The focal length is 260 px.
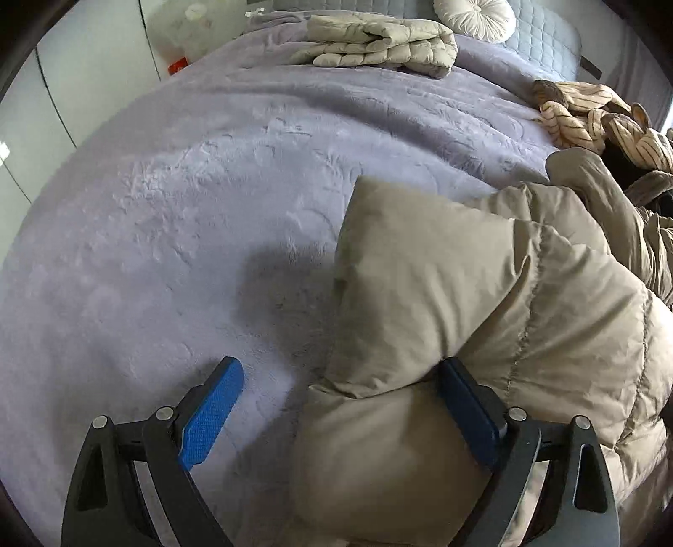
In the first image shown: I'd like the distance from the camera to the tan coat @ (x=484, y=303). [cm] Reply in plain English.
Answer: In camera coordinates, the tan coat @ (x=484, y=303) has a depth of 9.3 centimeters.
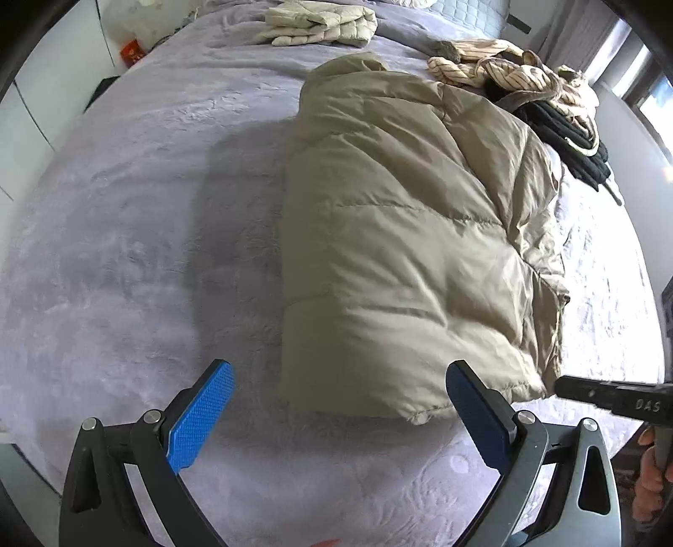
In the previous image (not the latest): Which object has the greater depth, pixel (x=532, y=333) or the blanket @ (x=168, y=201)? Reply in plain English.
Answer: From the camera's viewpoint, the farther of pixel (x=532, y=333) and the blanket @ (x=168, y=201) is the blanket @ (x=168, y=201).
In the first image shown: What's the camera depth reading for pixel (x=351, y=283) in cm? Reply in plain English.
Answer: As far as I can tell, pixel (x=351, y=283) is 9.4 centimeters from the camera.
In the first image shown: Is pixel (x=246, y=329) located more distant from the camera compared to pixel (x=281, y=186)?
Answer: nope
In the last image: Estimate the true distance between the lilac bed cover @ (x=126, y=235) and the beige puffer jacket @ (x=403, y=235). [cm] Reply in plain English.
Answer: The 3D distance between the lilac bed cover @ (x=126, y=235) and the beige puffer jacket @ (x=403, y=235) comes to 35.7 centimeters.
